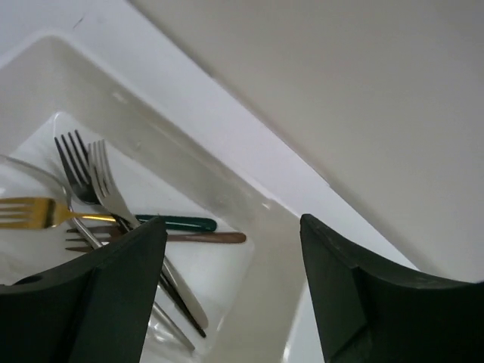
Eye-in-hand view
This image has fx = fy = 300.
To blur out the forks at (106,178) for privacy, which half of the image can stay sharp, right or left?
right
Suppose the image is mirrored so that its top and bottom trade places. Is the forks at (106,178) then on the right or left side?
left
